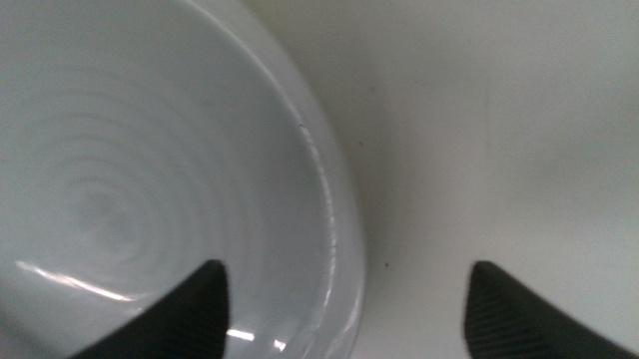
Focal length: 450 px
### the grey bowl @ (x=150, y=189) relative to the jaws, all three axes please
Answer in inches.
2.6 inches to the left, 0.5 inches up, 1.8 inches forward

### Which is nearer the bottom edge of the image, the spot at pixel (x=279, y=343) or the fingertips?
the spot at pixel (x=279, y=343)

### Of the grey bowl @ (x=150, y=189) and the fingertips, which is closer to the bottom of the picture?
the fingertips

